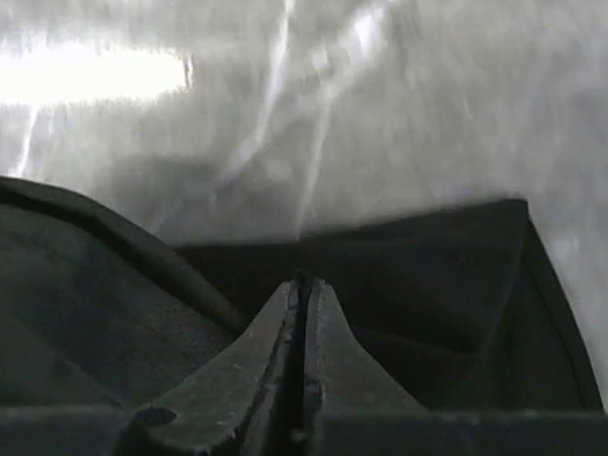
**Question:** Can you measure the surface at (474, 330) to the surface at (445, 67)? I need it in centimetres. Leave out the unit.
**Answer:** 9.3

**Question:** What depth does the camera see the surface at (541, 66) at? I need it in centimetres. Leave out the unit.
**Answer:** 21.6

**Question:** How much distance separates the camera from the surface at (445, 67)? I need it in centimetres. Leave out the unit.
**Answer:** 21.6

